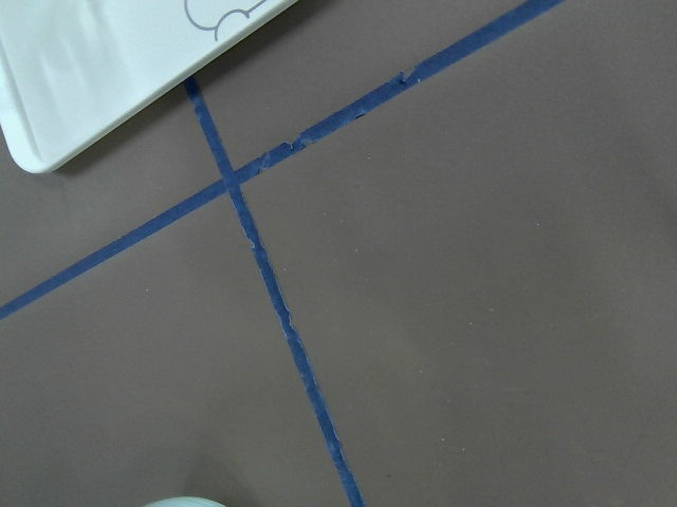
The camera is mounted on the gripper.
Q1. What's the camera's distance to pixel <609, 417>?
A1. 25.7 cm

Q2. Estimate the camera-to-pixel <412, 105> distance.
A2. 28.4 cm

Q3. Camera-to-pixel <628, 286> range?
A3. 25.0 cm

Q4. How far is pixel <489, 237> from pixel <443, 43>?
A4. 11.2 cm

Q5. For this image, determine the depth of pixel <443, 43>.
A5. 27.5 cm

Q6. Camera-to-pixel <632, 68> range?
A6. 24.3 cm

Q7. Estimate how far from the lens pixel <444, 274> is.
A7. 28.3 cm

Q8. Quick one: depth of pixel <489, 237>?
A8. 27.3 cm

